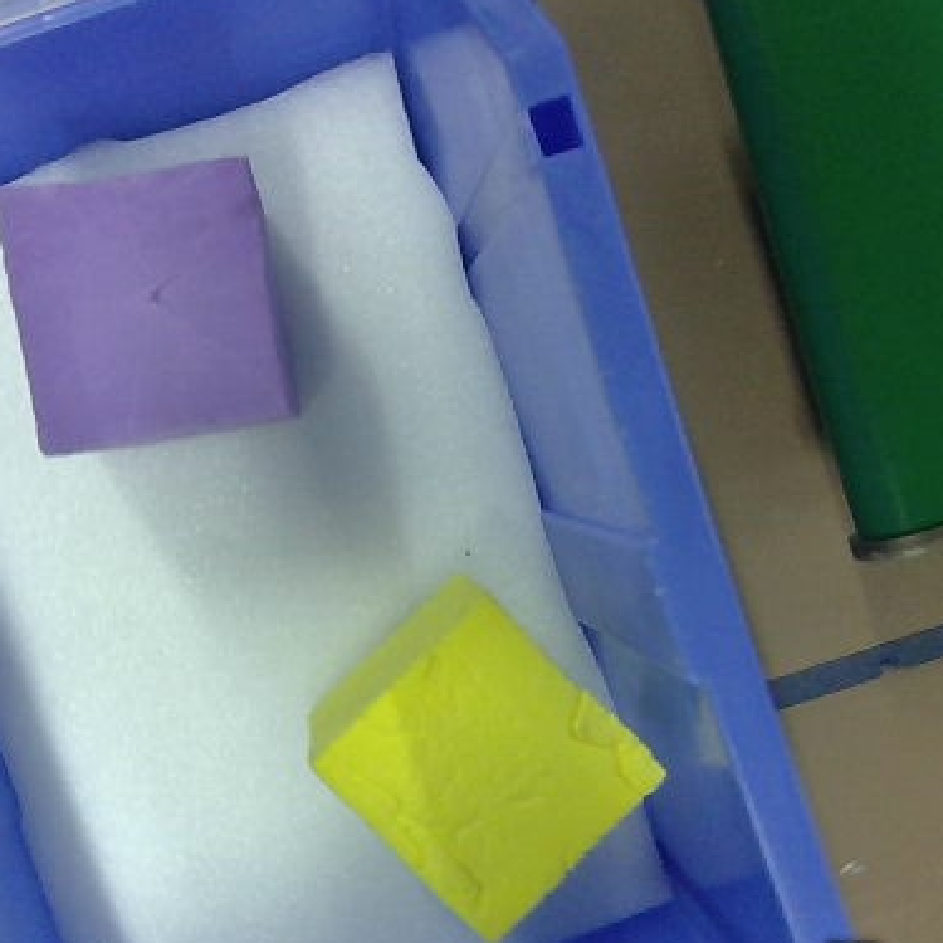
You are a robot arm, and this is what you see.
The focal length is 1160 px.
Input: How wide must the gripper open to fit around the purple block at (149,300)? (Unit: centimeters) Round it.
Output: 6 cm
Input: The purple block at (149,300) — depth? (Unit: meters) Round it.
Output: 0.26 m
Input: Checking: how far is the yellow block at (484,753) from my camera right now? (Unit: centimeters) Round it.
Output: 27 cm
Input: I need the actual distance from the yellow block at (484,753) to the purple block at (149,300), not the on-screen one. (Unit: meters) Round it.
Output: 0.13 m
